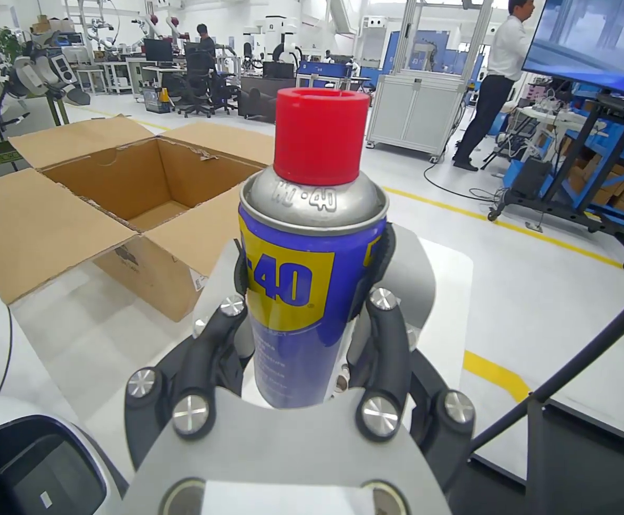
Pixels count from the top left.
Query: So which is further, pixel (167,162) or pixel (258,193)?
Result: pixel (167,162)
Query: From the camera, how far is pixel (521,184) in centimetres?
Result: 202.8
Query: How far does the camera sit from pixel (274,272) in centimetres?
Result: 9.9
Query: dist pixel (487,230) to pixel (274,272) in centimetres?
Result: 230.3
